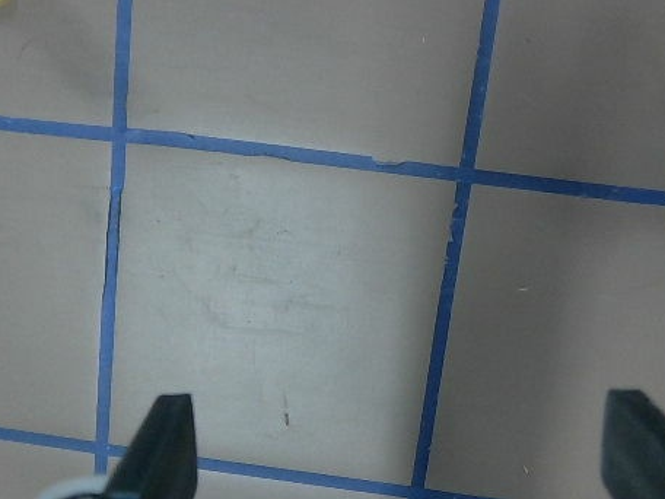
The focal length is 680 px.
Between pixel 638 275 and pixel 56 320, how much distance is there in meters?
0.413

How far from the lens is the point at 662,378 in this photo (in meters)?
0.473

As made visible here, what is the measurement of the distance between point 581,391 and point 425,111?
0.225m

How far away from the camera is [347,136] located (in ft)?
1.502

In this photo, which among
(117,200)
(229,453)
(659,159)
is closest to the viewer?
(659,159)

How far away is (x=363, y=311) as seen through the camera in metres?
0.481

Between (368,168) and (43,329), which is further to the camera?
(43,329)

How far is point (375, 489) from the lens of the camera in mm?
507

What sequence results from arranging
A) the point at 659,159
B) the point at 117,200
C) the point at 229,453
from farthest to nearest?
1. the point at 229,453
2. the point at 117,200
3. the point at 659,159

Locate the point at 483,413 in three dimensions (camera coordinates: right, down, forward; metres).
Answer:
(0.108, 0.118, 0.489)

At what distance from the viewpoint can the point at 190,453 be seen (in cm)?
14.2

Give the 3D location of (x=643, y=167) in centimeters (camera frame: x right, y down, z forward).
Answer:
(20.6, -5.4, 44.5)

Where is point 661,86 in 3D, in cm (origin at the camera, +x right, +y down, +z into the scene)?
(21.2, -10.5, 43.4)

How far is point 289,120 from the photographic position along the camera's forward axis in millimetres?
459

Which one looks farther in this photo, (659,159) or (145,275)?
(145,275)

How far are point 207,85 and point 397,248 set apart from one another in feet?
0.555

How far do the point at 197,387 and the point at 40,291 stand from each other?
0.133 meters

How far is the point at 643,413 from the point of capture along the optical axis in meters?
0.128

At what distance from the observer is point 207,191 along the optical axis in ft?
1.553

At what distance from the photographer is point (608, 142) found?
444 mm

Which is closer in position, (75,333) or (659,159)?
(659,159)

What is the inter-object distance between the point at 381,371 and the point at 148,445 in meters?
0.377

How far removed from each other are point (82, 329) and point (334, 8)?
0.289 meters
